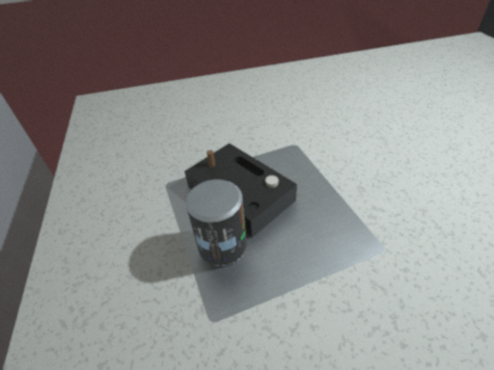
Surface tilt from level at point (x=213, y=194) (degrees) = 0
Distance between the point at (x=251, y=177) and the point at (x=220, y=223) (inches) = 6.3
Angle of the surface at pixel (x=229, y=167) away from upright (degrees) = 89
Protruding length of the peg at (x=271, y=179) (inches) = 0.3
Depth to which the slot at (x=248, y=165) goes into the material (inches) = 0.6
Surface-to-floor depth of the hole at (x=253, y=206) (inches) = 0.2
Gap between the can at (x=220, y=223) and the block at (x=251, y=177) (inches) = 0.2
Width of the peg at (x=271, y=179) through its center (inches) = 0.8
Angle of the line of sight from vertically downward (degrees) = 45
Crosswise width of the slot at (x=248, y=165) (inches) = 0.7
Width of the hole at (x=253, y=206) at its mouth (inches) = 0.7
